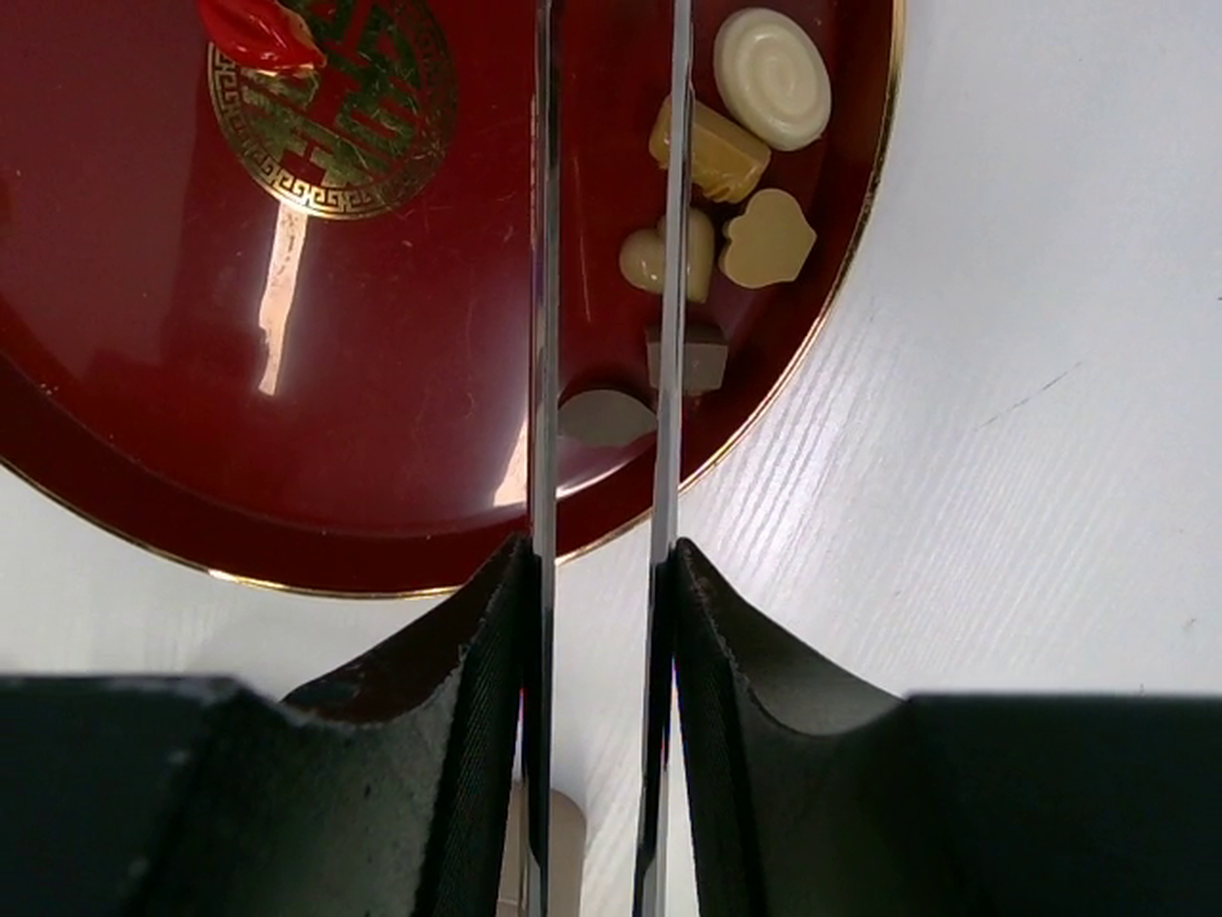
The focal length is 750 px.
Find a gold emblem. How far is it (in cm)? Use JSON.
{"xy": [340, 142], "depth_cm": 21.2}
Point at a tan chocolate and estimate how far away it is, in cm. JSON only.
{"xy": [770, 247], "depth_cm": 20.5}
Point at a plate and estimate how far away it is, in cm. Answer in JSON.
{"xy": [264, 277], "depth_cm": 22.7}
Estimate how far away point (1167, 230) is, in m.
0.219
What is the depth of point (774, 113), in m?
0.196
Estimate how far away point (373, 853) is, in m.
0.055
